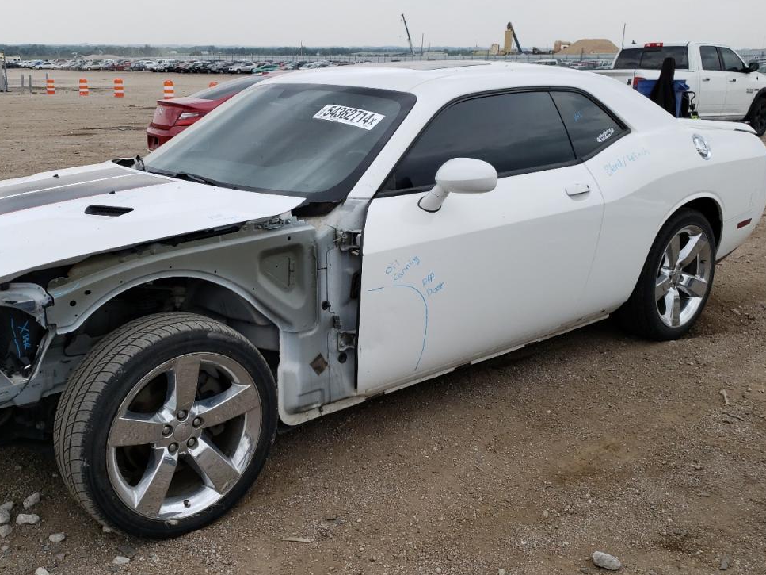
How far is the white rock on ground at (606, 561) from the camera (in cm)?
279.9
